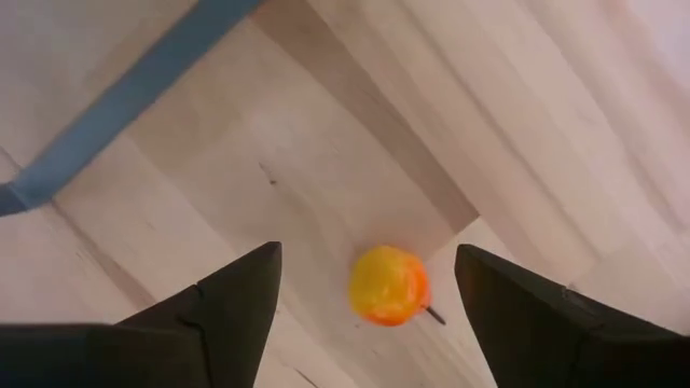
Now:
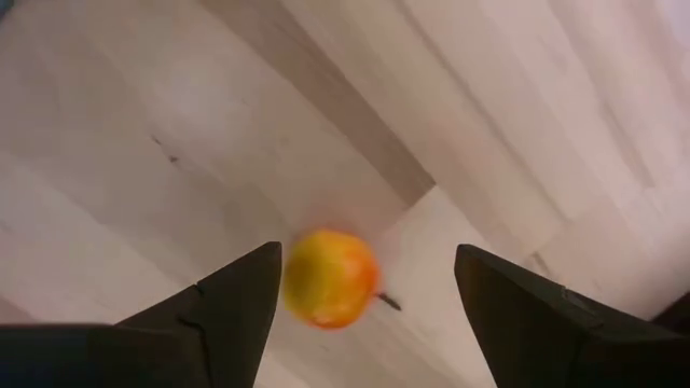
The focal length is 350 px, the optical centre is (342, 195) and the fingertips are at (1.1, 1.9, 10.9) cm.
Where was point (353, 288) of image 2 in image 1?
[407, 292]
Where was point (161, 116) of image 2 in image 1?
[267, 150]
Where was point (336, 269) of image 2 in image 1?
[393, 275]
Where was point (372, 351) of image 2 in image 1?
[415, 359]
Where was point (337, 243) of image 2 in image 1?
[395, 255]
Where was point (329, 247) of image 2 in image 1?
[388, 258]
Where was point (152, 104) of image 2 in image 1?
[262, 140]
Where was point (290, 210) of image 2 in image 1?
[357, 228]
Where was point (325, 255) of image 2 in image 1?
[385, 264]
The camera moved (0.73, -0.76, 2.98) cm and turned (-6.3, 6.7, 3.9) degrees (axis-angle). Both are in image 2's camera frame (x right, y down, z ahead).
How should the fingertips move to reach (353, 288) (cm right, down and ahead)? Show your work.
Match in image 1: (407, 292)
Lens distortion: small
With the camera's turn undone = (407, 292) rotated by (6.3, -6.7, -3.9) degrees = (369, 247)
Shift in y = 247 − 288 = -41 px
Pixels from centre = 247 − 195 = 52 px
Depth = (focal length × move down − pixels from centre × move ahead) ÷ shift = (350 × (-0.76) − 52 × 2.98) ÷ (-41) = (-266 − 154.96) ÷ (-41) = -420.96 ÷ (-41) = 10.3 cm
Right of the camera = (x − centre x) × depth ÷ focal length = (353 − 342) × 10.3 ÷ 350 = 0.3 cm
Down from the camera = (y − centre y) × depth ÷ focal length = (288 − 195) × 10.3 ÷ 350 = 2.7 cm
From the fingertips = (right, down, depth) − fingertips = (0.3, 2.7, 10.3) − (1.1, 1.9, 10.9) = (-0.8, 0.8, -0.6) cm
Is that point where the fingertips would close? yes
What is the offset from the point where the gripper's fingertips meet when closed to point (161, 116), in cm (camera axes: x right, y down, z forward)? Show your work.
Match in image 1: (267, 150)
Lens distortion: small
With the camera's turn undone = (267, 150) rotated by (6.3, -6.7, -3.9) degrees = (216, 115)
Shift in x = 216 − 161 = 55 px
Pixels from centre = 216 − 342 = -126 px
Depth = (focal length × move right − pixels from centre × move ahead) ÷ shift = (350 × 0.73 − (-126) × 2.98) ÷ 55 = (255.5 − (-375.48)) ÷ 55 = 630.98 ÷ 55 = 11.5 cm
Right of the camera = (x − centre x) × depth ÷ focal length = (161 − 342) × 11.5 ÷ 350 = -5.9 cm
Down from the camera = (y − centre y) × depth ÷ focal length = (116 − 195) × 11.5 ÷ 350 = -2.6 cm
From the fingertips = (right, down, depth) − fingertips = (-5.9, -2.6, 11.5) − (1.1, 1.9, 10.9) = (-7.0, -4.5, 0.6) cm
Is that point where the fingertips would close? no
